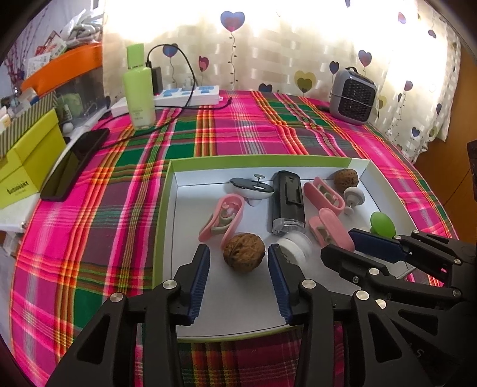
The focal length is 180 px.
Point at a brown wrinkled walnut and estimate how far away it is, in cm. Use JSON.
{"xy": [244, 251], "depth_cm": 11.9}
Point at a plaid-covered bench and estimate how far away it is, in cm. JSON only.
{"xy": [238, 128], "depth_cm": 27.3}
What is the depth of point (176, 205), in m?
0.17
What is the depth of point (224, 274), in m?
0.13
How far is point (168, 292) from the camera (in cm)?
7.1
